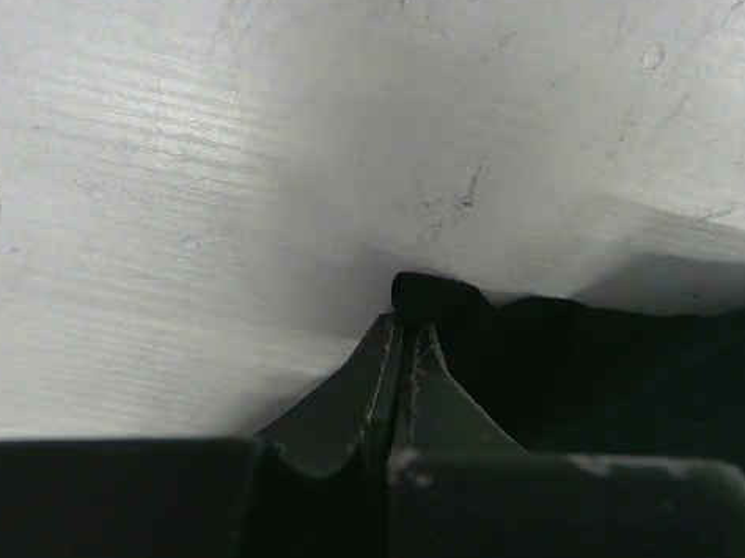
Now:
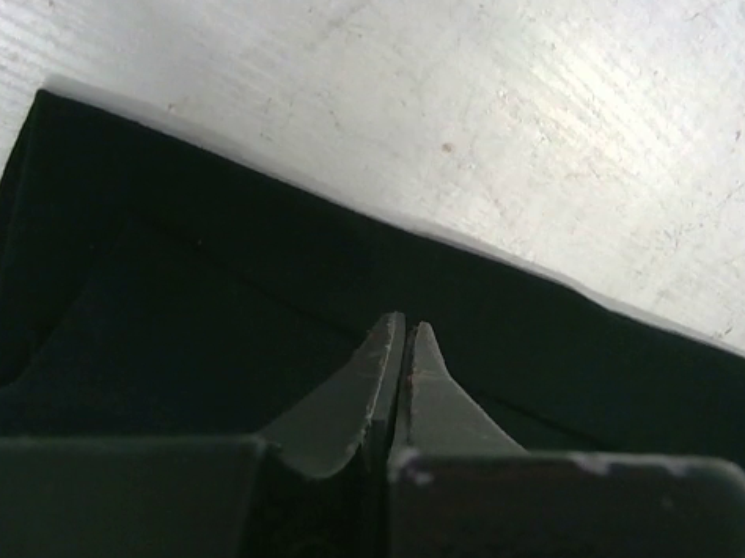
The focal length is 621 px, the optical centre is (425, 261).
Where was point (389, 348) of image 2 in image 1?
on the gripper
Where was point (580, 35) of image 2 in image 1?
hidden
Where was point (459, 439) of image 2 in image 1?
on the gripper
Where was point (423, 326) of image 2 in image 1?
on the gripper
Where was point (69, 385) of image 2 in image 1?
out of view
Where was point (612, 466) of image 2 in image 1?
on the gripper
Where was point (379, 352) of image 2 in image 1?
on the gripper
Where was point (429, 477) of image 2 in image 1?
on the gripper
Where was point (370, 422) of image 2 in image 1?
on the gripper
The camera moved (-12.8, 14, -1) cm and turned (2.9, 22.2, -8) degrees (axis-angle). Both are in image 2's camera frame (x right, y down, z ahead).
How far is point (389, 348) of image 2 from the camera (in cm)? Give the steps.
In image 1: it moves with the camera, so can't triangulate
Estimated depth ≈ 11.7 cm
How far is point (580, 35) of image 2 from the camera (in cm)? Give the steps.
In image 1: hidden, so can't triangulate
Estimated depth ≈ 17.6 cm
